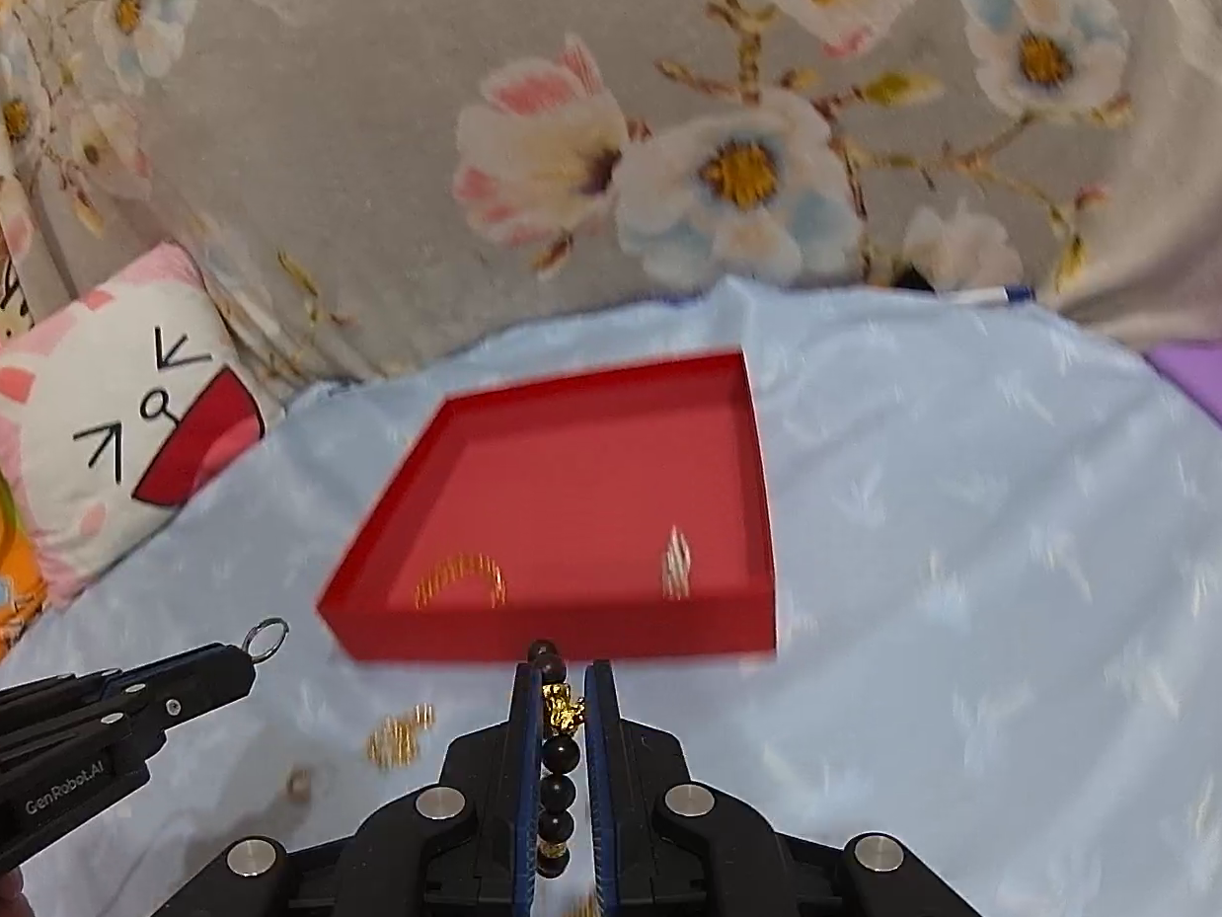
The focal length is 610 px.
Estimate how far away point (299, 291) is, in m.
0.619
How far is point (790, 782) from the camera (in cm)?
22.2
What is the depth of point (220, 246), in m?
0.588
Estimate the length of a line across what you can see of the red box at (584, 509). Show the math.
Physical span ≈ 25.3 cm
Edges: (364, 522), (766, 500)
Span in pixels = √((766 - 364)² + (522 - 500)²) = 403 px
